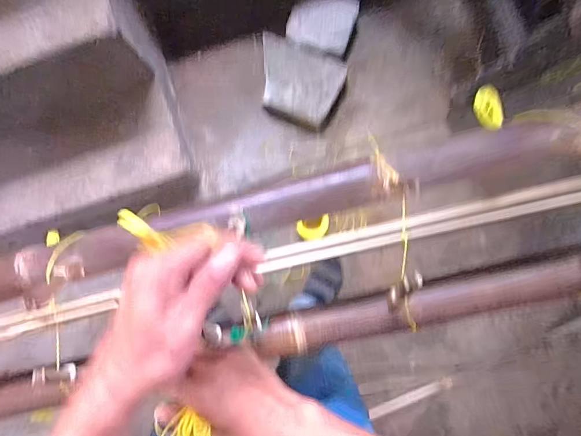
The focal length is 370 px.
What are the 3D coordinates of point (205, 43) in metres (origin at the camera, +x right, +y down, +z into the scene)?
(-0.285, -0.580, 1.196)

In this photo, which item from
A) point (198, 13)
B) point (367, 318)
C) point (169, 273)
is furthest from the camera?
point (198, 13)

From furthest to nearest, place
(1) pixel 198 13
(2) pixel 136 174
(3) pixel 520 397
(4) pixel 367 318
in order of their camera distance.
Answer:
(3) pixel 520 397 → (1) pixel 198 13 → (2) pixel 136 174 → (4) pixel 367 318

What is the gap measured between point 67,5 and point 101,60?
146mm

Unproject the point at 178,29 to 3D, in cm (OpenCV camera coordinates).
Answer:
(-36.0, -60.5, 114.6)

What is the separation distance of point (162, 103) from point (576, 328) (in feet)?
4.748

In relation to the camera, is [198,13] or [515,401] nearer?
[198,13]

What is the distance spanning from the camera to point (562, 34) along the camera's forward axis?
2.393ft

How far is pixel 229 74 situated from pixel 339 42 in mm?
364

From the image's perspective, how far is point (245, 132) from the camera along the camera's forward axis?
4.070 feet

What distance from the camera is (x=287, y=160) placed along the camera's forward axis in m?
1.228

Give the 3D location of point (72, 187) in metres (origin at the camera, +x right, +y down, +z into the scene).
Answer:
(-0.638, -0.089, 1.014)

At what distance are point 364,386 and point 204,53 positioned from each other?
120.0 centimetres

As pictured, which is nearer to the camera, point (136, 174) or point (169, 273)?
point (169, 273)

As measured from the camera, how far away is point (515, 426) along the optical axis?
127.5 cm

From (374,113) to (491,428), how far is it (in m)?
1.126

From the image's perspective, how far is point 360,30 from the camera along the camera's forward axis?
1216 millimetres

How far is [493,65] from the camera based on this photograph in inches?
35.37

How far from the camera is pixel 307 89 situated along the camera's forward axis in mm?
1170

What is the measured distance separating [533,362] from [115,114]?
1.497 m

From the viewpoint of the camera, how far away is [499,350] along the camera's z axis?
1.299 metres

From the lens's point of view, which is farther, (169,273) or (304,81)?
(304,81)

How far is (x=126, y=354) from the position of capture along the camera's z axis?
0.678 feet
